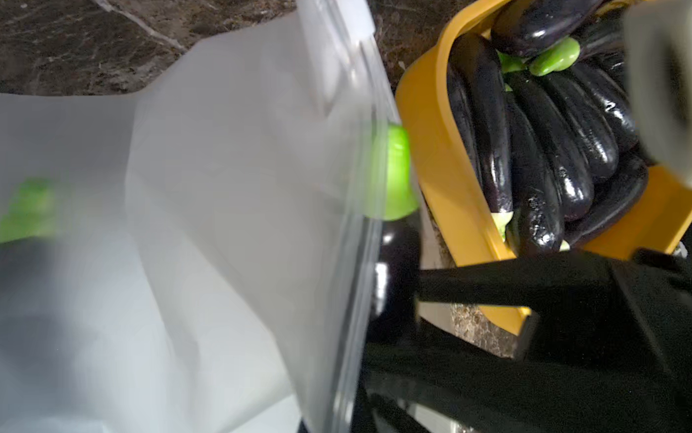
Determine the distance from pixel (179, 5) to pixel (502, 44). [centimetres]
About 23.2 centimetres
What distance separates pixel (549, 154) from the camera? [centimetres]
About 28.2 centimetres
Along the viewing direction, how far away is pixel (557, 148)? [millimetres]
About 280 millimetres
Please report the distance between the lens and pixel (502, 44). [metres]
About 0.252 metres
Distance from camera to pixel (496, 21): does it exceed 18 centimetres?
Yes
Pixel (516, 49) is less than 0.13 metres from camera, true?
No
